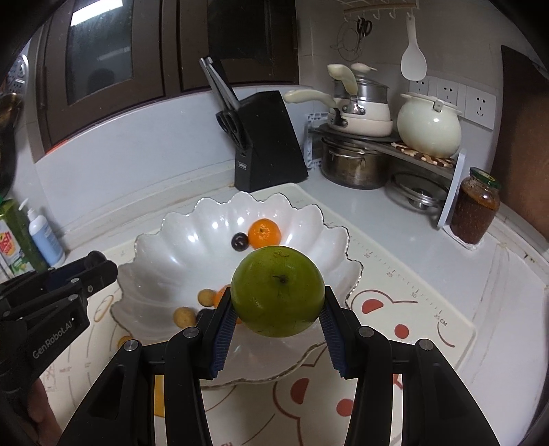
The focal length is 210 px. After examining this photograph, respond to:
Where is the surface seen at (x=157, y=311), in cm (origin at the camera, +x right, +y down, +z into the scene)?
(-14.5, 9.1, 21.5)

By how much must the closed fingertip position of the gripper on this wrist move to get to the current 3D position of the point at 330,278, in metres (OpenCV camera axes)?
(0.061, 0.013, 0.109)

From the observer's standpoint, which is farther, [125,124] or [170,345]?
[125,124]

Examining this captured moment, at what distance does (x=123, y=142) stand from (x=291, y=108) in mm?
409

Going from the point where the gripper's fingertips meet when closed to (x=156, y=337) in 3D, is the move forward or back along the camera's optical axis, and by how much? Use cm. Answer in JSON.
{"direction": "forward", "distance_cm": 4.8}

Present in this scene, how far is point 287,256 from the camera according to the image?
0.10 m

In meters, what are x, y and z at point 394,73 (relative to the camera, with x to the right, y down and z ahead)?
(0.334, -0.464, 0.398)

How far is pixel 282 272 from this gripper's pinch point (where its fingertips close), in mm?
41

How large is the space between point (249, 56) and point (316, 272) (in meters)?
0.62

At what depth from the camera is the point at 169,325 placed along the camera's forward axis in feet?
0.69

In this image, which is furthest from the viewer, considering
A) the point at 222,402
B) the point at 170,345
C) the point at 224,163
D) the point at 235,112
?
the point at 224,163

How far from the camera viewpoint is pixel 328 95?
369mm

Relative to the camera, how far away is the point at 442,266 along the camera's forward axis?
280 mm

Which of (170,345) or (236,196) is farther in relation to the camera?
(236,196)

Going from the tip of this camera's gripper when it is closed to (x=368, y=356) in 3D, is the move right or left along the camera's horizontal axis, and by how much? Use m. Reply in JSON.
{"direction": "right", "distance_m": 0.030}

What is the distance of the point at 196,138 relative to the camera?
43.8 cm

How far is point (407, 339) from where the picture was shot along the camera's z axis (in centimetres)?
19.5

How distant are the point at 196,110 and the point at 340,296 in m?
0.47

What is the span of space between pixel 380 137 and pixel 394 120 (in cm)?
8.3

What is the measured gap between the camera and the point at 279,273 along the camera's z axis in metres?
0.09

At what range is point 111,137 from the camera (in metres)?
0.32

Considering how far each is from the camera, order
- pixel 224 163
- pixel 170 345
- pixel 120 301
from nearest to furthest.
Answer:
pixel 170 345 → pixel 120 301 → pixel 224 163

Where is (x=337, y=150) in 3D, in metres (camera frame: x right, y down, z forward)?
(0.143, -0.206, 0.466)

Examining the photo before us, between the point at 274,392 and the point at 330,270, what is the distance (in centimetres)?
15.2

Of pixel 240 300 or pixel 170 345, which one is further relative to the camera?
pixel 240 300

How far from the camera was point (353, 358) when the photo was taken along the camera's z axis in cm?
6.3

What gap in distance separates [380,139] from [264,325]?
48.0 centimetres
